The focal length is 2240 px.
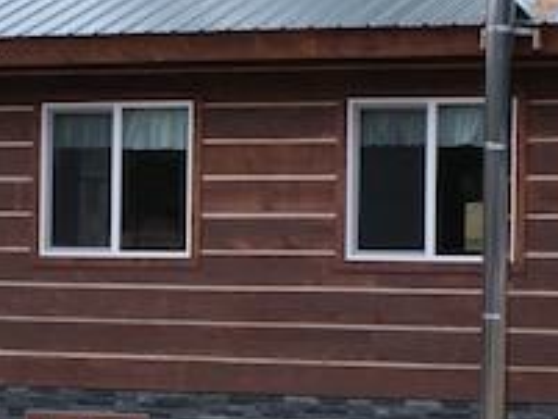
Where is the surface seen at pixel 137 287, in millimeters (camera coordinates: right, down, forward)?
(-1010, 558, 16192)

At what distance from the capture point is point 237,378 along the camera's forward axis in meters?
15.8

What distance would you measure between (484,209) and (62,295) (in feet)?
13.3

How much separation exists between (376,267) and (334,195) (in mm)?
589

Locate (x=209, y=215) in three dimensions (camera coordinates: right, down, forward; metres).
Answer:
(-0.49, 0.04, 15.91)

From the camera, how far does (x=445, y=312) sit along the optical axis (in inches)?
590

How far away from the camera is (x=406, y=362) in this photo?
15132mm

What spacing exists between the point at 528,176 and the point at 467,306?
0.98 m

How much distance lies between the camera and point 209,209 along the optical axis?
52.2ft

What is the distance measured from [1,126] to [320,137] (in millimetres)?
2652

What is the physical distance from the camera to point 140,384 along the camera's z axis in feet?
53.1

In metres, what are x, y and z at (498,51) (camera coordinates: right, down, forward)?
(1.31, -0.95, 13.38)

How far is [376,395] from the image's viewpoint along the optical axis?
50.1 ft

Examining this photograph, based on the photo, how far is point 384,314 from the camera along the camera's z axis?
1521cm

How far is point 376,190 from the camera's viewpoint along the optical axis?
15.3 m

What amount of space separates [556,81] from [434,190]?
43.7 inches

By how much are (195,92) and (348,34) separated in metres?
1.70

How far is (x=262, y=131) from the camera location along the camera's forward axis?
51.4ft
